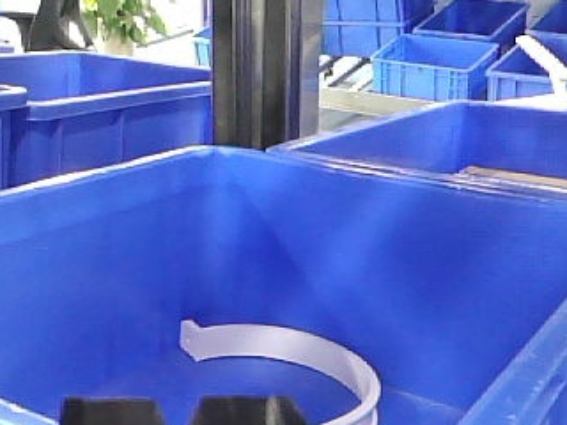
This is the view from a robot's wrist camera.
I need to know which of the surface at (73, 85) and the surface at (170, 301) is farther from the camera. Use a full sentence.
Comparing how far the surface at (73, 85) and the surface at (170, 301) are from the camera, the farther is the surface at (73, 85).
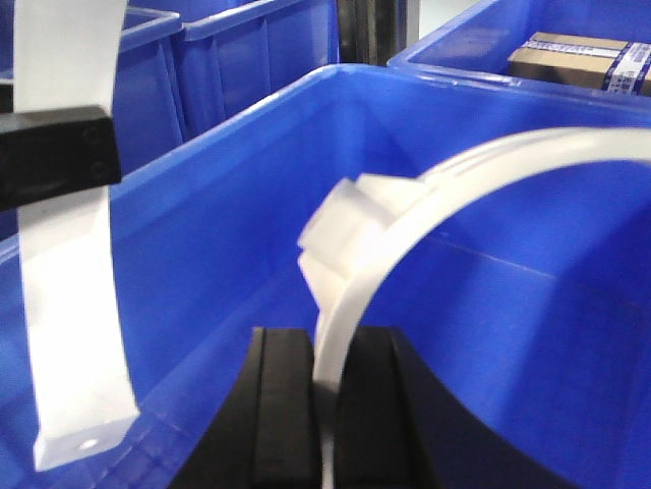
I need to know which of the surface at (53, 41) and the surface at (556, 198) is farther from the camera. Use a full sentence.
Comparing how far the surface at (53, 41) and the surface at (556, 198) are from the camera, the farther is the surface at (556, 198).
